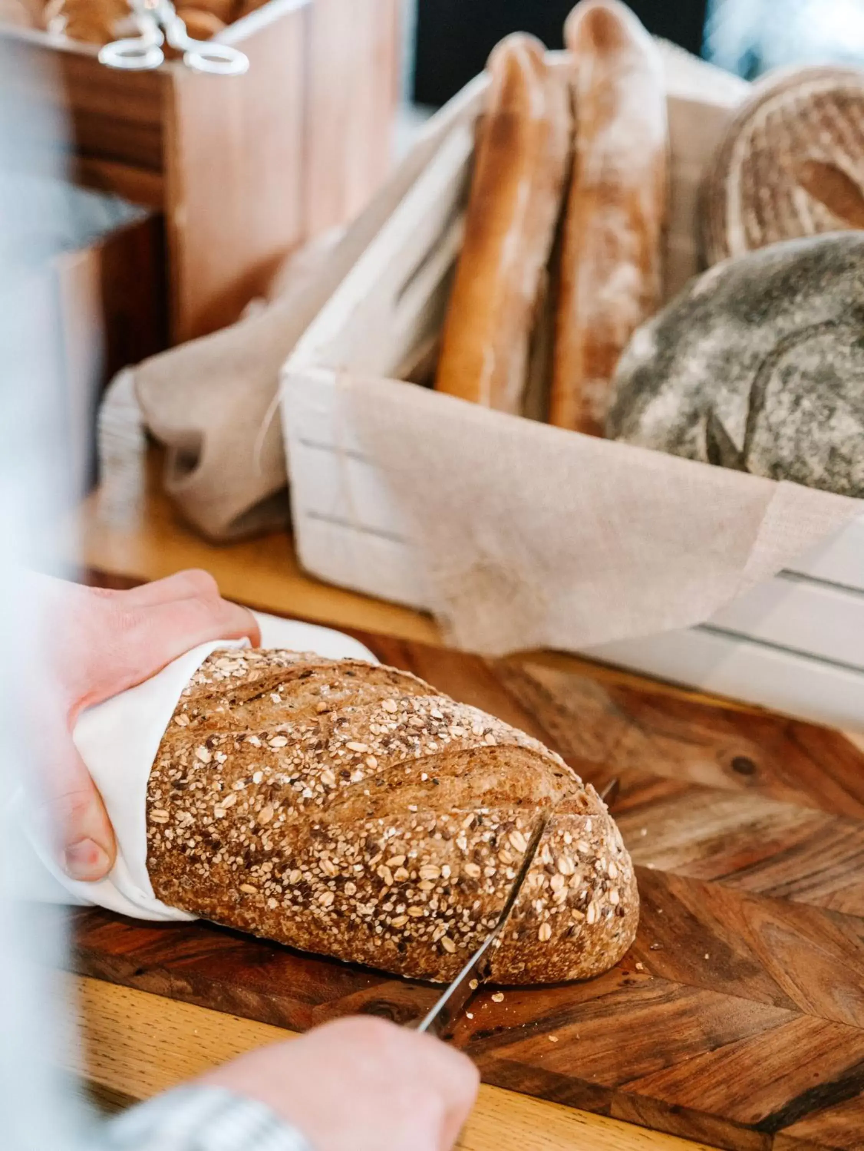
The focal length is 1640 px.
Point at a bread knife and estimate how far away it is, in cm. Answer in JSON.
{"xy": [484, 951], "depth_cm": 74.0}
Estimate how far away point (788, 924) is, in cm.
80.9
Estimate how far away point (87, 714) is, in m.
0.767
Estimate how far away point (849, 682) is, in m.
0.935
